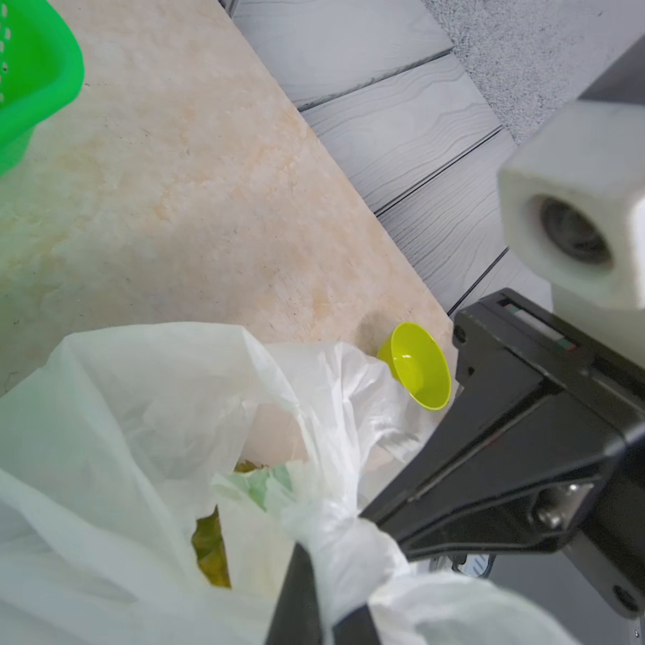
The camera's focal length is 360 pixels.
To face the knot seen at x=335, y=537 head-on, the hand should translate 0.006 meters right and 0.012 meters up.
